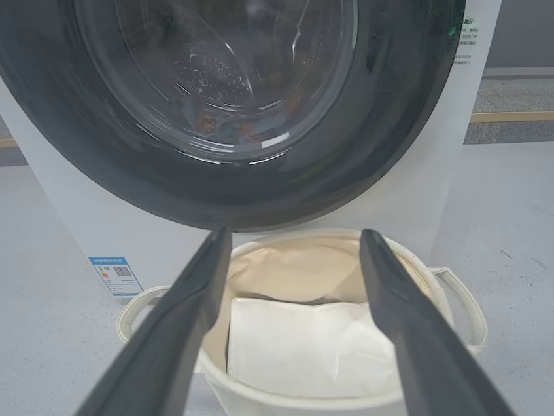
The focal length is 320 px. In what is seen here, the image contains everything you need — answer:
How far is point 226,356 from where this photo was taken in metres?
0.456

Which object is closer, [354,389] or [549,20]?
[354,389]

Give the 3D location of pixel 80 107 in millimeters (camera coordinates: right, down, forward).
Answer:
(-224, -115, 382)

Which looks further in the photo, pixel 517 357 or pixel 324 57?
pixel 517 357

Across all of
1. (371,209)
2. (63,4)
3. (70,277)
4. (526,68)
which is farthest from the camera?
(526,68)

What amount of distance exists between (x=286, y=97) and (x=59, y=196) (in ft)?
1.221

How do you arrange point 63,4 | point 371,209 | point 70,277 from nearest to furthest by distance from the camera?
point 63,4, point 371,209, point 70,277

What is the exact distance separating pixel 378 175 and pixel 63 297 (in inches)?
28.85

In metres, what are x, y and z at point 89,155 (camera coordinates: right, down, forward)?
(-0.223, -0.063, 0.401)

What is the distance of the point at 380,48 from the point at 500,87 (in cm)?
111.9

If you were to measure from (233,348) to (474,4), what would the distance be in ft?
1.662

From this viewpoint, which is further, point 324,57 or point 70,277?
point 70,277

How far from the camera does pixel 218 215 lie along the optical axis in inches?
17.42

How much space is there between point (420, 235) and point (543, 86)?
1.080 meters

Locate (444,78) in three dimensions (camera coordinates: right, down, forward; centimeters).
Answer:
(17.4, -13.5, 31.5)

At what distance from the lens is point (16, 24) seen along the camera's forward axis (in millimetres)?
329

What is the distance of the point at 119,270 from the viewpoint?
24.18 inches

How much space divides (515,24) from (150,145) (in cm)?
136.8

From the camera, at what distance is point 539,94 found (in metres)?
1.074

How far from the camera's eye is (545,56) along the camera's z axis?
111.6 cm

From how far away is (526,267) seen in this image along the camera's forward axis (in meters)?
0.657

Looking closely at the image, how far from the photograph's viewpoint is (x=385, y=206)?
18.58 inches

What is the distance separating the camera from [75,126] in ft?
1.262
